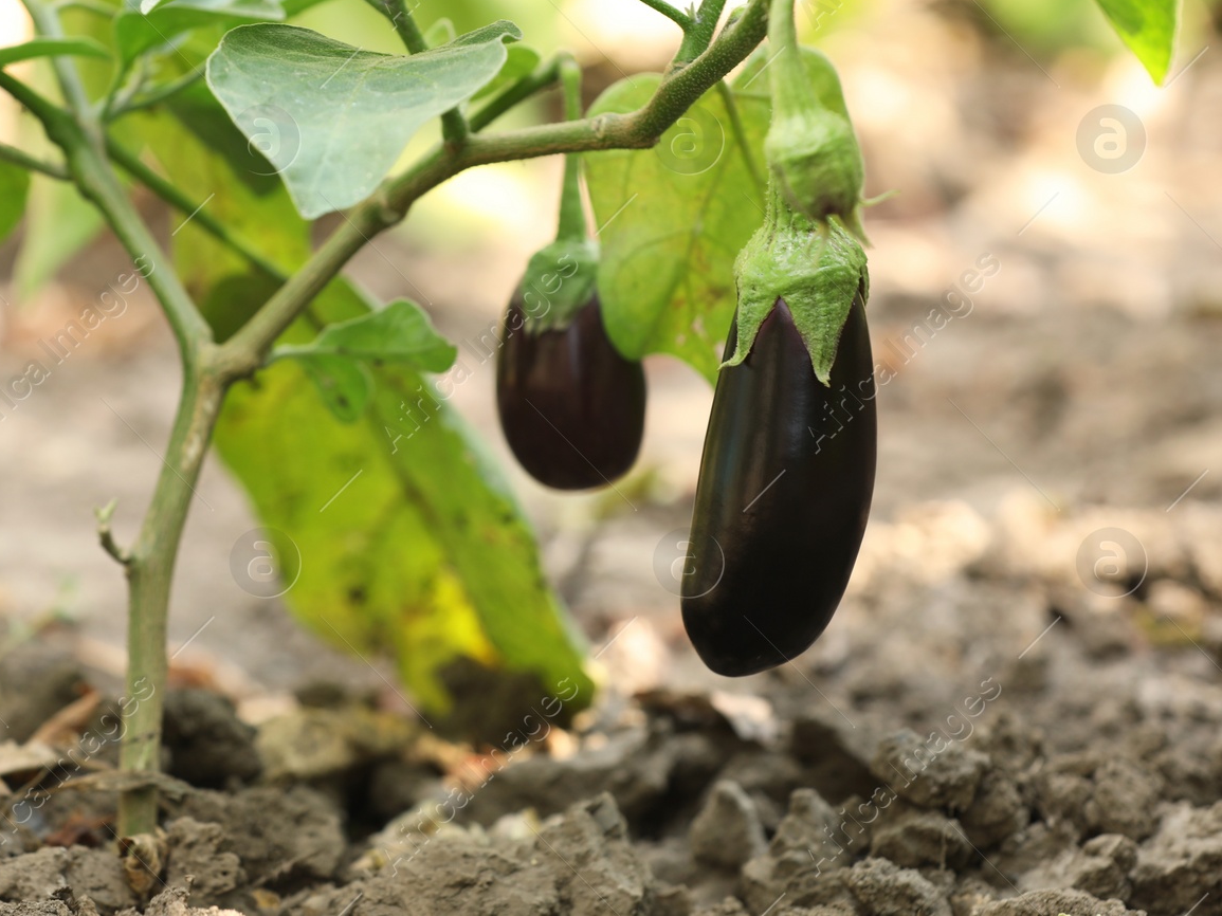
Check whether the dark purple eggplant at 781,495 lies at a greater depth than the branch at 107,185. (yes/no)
no

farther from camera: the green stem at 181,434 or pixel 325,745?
Pixel 325,745 is further.

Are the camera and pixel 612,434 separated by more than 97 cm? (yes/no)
no

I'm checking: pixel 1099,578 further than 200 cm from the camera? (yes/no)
no

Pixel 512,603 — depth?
Depth: 72.9 cm.

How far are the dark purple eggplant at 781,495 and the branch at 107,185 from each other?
Close to 24.7 cm.

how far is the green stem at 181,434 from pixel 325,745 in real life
Roughly 17.2 cm.

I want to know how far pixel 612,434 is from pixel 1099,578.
Somewhere around 30.0 cm.

